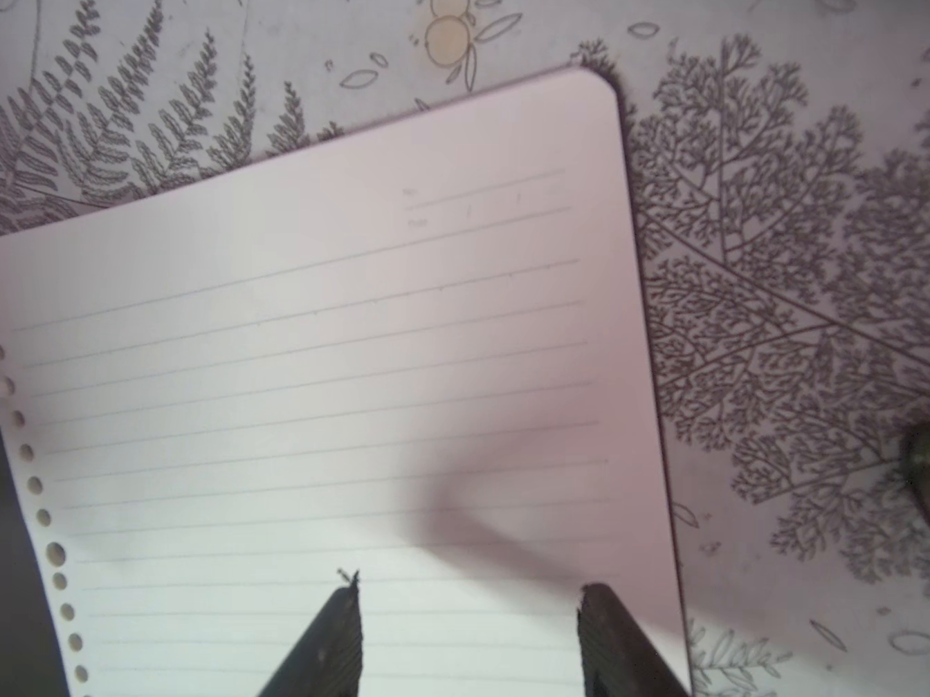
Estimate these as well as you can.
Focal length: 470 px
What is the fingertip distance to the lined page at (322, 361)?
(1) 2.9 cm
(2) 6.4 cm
2
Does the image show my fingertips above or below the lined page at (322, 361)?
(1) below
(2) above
1
